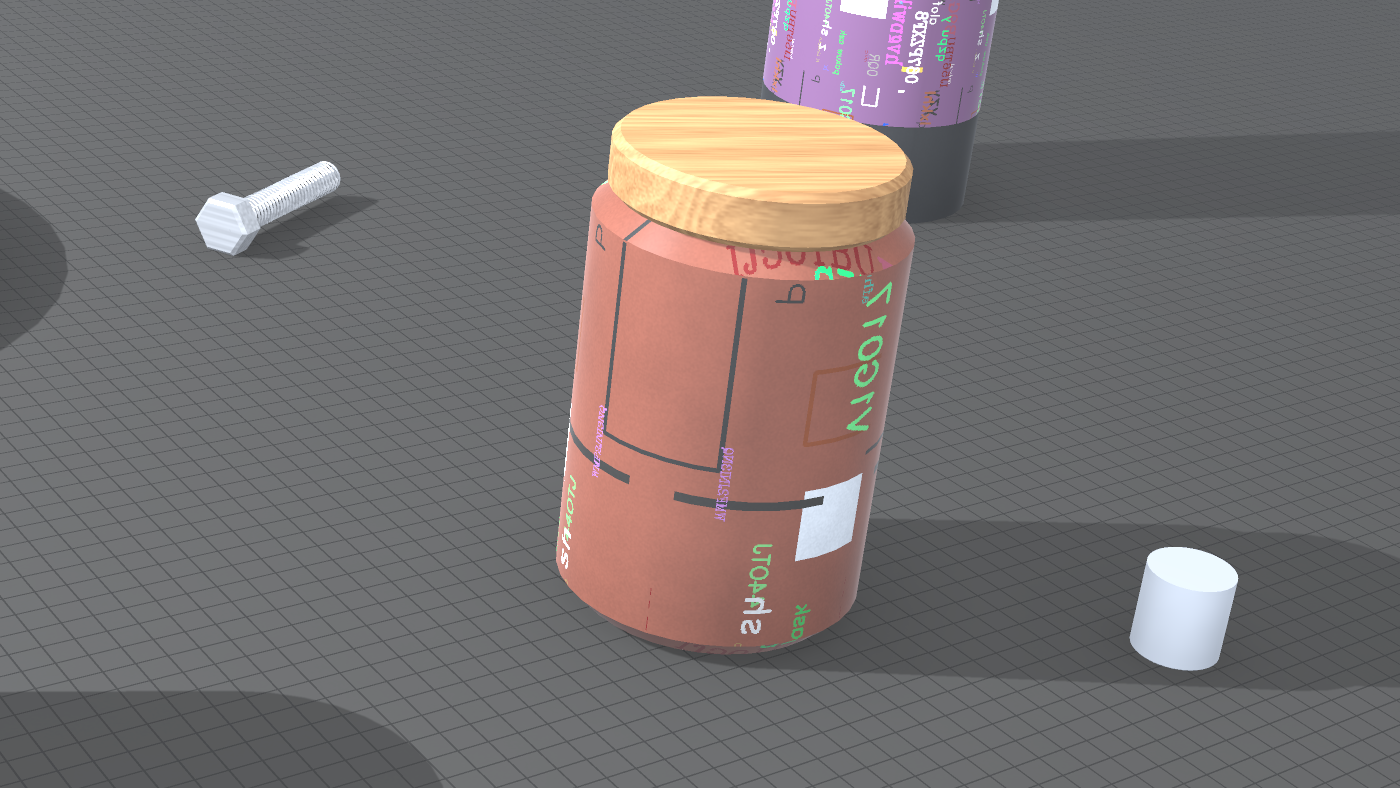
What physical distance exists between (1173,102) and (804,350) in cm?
60.5

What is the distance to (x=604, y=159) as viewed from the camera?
930 millimetres

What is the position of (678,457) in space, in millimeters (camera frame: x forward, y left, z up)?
(560, 5, -16)

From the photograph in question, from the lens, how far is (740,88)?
104.1 centimetres

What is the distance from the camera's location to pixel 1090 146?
1022 millimetres

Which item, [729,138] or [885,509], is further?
[885,509]

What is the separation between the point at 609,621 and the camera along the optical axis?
593mm

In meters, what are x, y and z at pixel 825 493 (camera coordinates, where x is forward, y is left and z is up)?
(0.570, -0.031, -0.025)

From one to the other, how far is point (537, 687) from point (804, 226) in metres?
0.132

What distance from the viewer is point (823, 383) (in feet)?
1.819

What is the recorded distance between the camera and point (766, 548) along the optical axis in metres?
0.569

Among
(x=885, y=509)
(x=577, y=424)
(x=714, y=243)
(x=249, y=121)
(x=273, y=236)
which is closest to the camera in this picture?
(x=714, y=243)

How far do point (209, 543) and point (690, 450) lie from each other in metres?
0.141

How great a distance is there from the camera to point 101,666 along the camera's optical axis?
1.802 ft

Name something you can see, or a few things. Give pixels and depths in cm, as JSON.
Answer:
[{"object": "jar", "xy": [733, 371], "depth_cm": 54.8}]

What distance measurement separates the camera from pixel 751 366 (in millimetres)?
547

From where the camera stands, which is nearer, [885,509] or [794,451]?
[794,451]

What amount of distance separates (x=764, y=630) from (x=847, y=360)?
0.075 m
